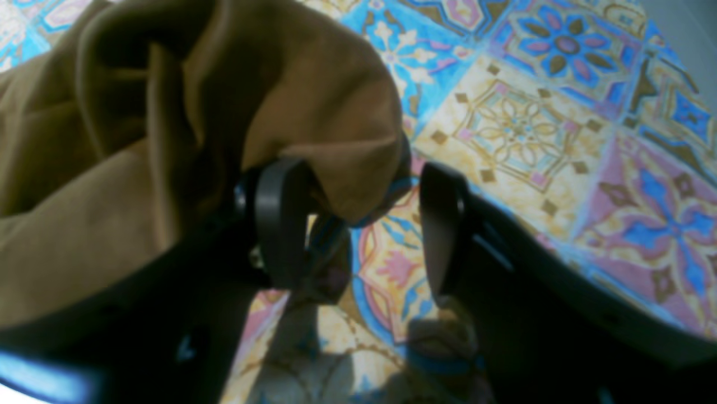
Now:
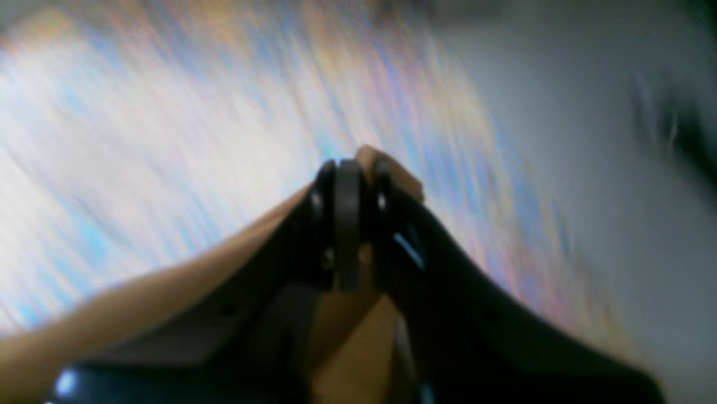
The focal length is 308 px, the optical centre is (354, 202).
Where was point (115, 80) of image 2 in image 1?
out of view
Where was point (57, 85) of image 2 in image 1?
out of view
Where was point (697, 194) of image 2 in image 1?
out of view
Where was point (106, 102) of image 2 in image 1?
out of view
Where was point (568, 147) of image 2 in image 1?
out of view
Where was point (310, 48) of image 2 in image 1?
out of view
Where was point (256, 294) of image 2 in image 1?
on the gripper
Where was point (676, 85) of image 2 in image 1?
out of view
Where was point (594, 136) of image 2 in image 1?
out of view
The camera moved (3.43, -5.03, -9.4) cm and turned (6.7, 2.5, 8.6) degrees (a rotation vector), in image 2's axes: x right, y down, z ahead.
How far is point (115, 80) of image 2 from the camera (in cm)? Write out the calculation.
Same point in image 1: out of view, so can't triangulate
Depth by eye ≈ 36.6 cm
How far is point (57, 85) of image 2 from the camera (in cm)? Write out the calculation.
Same point in image 1: out of view, so can't triangulate
Depth by eye ≈ 36.2 cm
